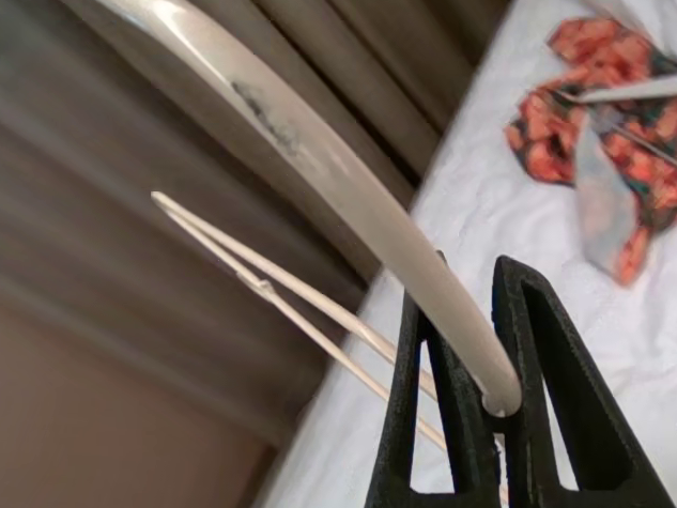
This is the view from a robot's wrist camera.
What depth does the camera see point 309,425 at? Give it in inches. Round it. Looks like 44 in.
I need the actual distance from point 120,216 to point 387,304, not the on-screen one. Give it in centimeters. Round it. roughly 84 cm
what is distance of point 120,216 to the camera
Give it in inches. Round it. About 68 in from the camera.
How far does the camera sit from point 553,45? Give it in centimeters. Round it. It's roughly 112 cm from the lens.
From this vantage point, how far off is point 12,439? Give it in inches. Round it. It's roughly 63 in from the lens.
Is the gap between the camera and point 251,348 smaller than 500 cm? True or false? True
